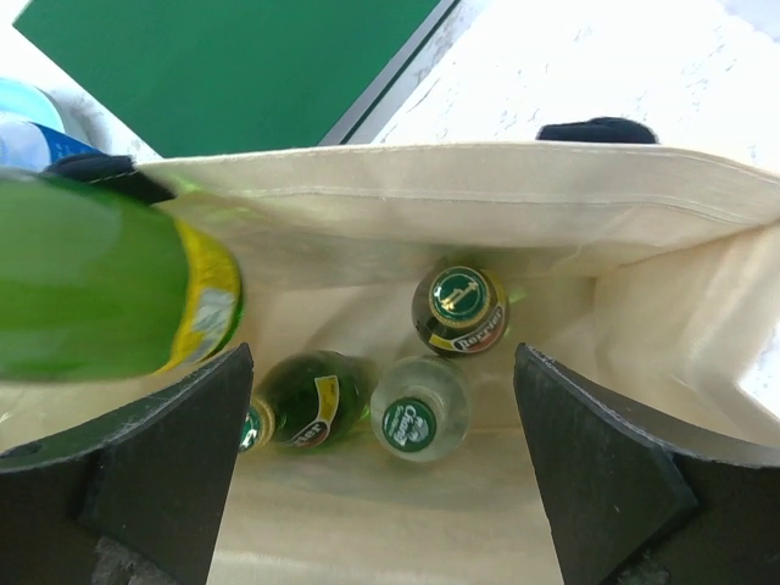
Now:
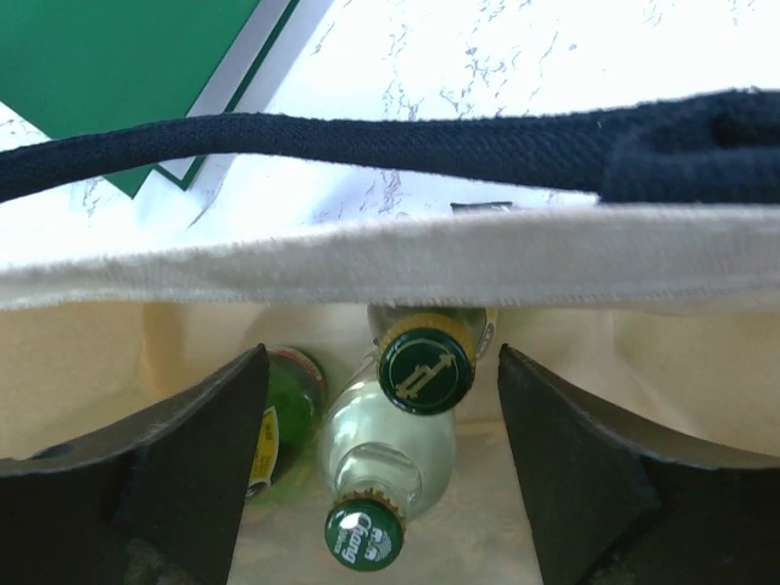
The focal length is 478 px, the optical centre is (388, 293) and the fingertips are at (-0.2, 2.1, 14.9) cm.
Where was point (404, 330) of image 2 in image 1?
[447, 271]
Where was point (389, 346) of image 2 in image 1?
[438, 279]
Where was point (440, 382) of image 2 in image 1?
[468, 299]
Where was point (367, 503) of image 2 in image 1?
[414, 401]
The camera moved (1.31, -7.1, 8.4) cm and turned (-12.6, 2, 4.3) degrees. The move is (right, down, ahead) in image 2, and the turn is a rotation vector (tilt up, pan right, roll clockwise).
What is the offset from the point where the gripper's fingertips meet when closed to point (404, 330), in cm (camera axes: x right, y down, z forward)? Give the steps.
Match in image 1: (447, 271)
Lens distortion: small
With the camera's turn undone = (447, 271) rotated by (12.6, -2, -4.3) degrees = (426, 159)
Disparity in y = 159 − 330 = -171 px
Pixels from centre = 159 − 293 = -134 px
Depth = (focal length × move down − pixels from centre × move ahead) ÷ disparity = (478 × (-7.1) − (-134) × 8.4) ÷ (-171) = (-3393.8 − (-1125.6)) ÷ (-171) = -2268.2 ÷ (-171) = 13.3 cm
Right of the camera = (x − centre x) × depth ÷ focal length = (404 − 388) × 13.3 ÷ 478 = 0.4 cm
Down from the camera = (y − centre y) × depth ÷ focal length = (330 − 293) × 13.3 ÷ 478 = 1.0 cm
From the fingertips = (right, down, depth) − fingertips = (0.4, 1.0, 13.3) − (-0.2, 2.1, 14.9) = (0.6, -1.1, -1.6) cm
Would closing now pinch that exact spot? no
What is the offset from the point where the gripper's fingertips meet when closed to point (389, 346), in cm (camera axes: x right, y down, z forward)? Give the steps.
Match in image 1: (438, 279)
Lens distortion: small
With the camera's turn undone = (438, 279) rotated by (12.6, -2, -4.3) degrees = (417, 168)
Disparity in y = 168 − 346 = -178 px
Pixels from centre = 168 − 293 = -125 px
Depth = (focal length × move down − pixels from centre × move ahead) ÷ disparity = (478 × (-7.1) − (-125) × 8.4) ÷ (-178) = (-3393.8 − (-1050)) ÷ (-178) = -2343.8 ÷ (-178) = 13.2 cm
Right of the camera = (x − centre x) × depth ÷ focal length = (389 − 388) × 13.2 ÷ 478 = 0.0 cm
Down from the camera = (y − centre y) × depth ÷ focal length = (346 − 293) × 13.2 ÷ 478 = 1.5 cm
From the fingertips = (right, down, depth) − fingertips = (0.0, 1.5, 13.2) − (-0.2, 2.1, 14.9) = (0.2, -0.6, -1.7) cm
Would closing now pinch that exact spot? maybe
